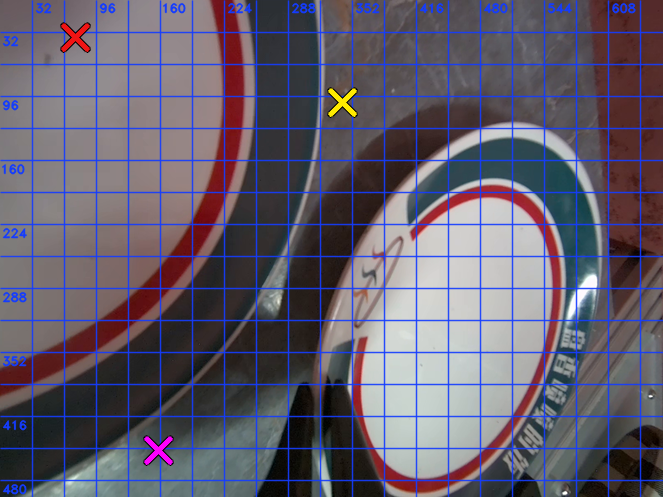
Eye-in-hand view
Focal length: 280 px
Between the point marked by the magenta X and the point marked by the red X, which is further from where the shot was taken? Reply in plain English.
The point marked by the magenta X.
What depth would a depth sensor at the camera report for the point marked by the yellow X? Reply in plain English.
That's 0.095 meters.
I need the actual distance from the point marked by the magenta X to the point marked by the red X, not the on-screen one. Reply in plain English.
About 0.109 meters, straight-line.
